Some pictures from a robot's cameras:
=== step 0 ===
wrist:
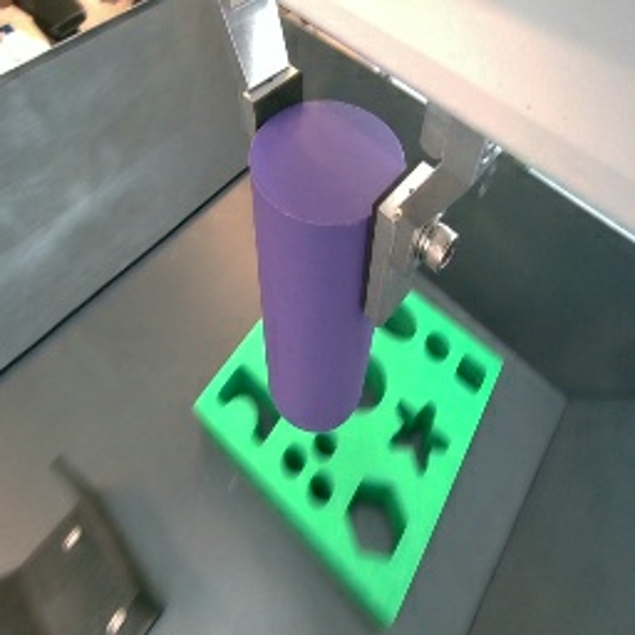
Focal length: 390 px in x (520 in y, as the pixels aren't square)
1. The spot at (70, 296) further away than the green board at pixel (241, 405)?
Yes.
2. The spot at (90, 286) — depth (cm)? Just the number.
48.9
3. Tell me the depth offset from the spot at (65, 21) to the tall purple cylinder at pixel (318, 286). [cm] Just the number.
-64.6
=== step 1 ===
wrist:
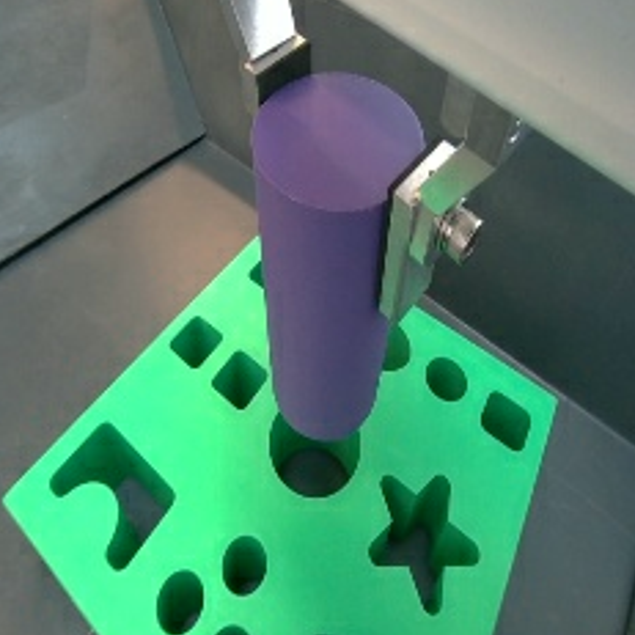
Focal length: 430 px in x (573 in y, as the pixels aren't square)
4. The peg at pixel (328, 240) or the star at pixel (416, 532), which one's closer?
peg
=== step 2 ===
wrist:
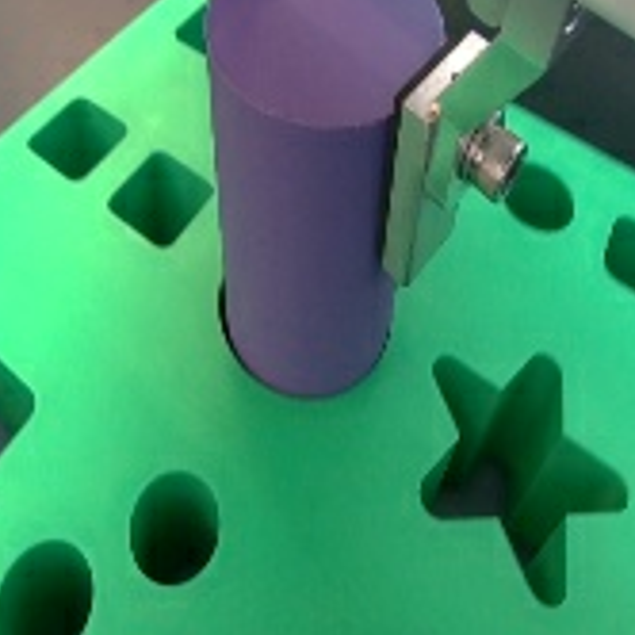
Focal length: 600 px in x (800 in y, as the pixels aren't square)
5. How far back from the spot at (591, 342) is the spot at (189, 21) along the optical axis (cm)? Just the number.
6.2
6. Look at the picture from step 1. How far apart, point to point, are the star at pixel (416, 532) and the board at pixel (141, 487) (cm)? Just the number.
17.9
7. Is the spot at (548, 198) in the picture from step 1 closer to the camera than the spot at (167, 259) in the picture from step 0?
Yes.
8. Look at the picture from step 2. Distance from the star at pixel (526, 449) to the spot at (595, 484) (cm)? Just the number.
2.9
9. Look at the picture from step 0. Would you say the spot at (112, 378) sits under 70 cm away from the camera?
Yes.
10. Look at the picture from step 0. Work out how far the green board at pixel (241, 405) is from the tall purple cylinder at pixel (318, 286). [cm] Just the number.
27.4
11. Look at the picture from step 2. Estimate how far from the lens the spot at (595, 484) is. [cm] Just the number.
17.2
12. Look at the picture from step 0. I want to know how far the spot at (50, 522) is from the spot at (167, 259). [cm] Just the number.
26.4
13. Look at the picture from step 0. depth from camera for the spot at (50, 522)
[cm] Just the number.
37.7
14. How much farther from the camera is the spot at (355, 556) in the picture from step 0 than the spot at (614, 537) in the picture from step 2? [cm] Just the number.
16.7
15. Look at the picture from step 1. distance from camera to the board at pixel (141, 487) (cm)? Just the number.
28.0
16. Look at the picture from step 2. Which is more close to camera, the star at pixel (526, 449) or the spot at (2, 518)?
spot at (2, 518)
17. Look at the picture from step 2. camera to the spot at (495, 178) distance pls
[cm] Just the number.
11.0
